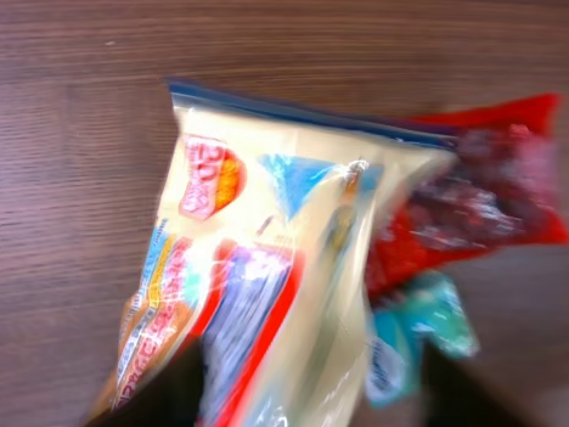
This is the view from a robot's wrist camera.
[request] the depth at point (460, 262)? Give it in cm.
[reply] 24.9 cm
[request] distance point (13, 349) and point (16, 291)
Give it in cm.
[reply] 3.1 cm
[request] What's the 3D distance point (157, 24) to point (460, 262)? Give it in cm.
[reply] 23.0 cm
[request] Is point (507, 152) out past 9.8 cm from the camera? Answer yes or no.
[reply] yes
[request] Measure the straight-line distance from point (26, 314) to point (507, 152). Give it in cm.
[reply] 27.0 cm
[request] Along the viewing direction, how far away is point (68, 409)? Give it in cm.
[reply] 22.2 cm
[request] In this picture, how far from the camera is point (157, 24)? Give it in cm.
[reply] 22.1 cm
